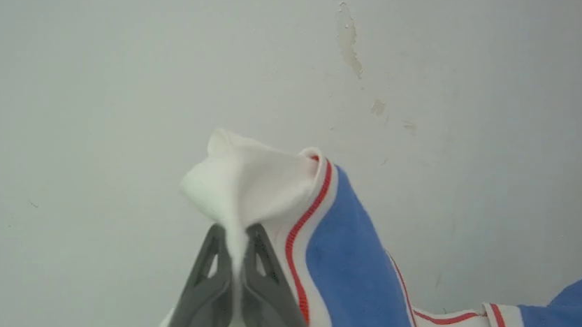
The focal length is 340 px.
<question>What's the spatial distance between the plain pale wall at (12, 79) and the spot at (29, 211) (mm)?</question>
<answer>Around 130 millimetres</answer>
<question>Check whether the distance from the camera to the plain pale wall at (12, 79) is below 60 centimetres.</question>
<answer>Yes</answer>
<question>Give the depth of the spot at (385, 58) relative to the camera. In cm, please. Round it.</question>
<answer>Around 40 centimetres</answer>
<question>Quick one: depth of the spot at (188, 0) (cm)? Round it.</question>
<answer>Around 33 centimetres</answer>
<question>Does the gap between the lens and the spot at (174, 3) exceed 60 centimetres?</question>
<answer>No</answer>
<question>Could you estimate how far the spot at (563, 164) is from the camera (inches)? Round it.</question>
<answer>Around 19 inches</answer>
